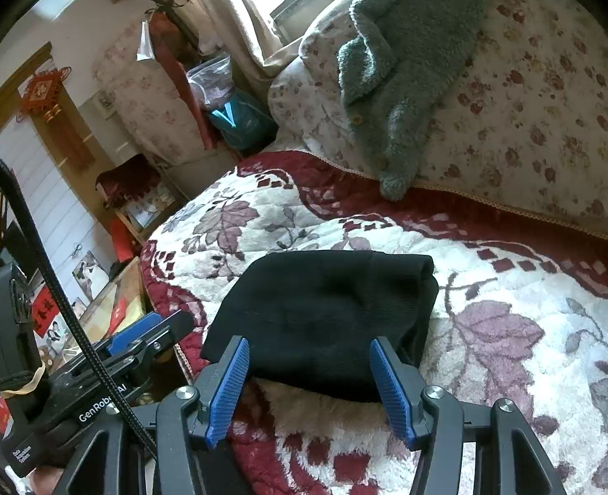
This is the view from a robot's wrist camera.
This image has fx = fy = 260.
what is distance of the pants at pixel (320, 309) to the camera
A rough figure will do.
Roughly 9 in

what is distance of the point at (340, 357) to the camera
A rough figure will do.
Roughly 7 in

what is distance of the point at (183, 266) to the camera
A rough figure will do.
Roughly 19 in

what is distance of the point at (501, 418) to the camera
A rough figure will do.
Roughly 2 in

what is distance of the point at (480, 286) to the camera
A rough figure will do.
Roughly 9 in

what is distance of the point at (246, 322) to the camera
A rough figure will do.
Roughly 10 in

